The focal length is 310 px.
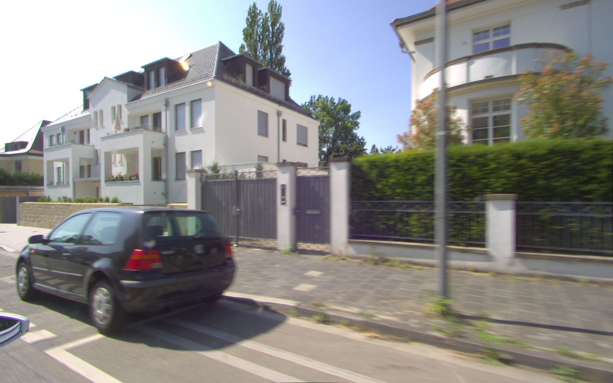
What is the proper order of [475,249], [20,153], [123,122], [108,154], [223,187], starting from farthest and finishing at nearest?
[20,153] → [123,122] → [108,154] → [223,187] → [475,249]

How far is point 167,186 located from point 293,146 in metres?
9.70

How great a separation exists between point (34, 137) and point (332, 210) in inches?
2071

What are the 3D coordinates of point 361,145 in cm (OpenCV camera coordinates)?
(885, -809, 5051)

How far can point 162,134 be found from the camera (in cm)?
2017

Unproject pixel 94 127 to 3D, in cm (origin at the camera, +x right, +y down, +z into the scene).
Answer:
(-1721, -542, 2541)

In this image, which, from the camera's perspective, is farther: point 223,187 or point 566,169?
point 223,187

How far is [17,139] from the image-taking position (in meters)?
44.2

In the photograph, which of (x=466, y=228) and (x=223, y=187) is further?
(x=223, y=187)

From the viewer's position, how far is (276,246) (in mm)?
9137

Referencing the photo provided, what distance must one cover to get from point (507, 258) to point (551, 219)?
97cm

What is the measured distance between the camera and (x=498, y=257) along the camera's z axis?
18.6 feet

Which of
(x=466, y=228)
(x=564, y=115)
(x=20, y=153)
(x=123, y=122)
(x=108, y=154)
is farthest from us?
(x=20, y=153)

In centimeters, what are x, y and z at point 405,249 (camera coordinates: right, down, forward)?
(206, 104, 656)

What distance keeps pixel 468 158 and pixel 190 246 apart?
5.31 metres

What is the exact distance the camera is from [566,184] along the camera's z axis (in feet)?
17.5

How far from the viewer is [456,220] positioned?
6233 millimetres

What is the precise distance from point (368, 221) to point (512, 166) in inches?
117

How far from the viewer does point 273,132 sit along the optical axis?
22.6 meters

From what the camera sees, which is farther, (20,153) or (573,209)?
(20,153)

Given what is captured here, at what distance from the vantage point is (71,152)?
24.3 meters

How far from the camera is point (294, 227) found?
325 inches

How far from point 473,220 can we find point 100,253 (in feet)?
20.4
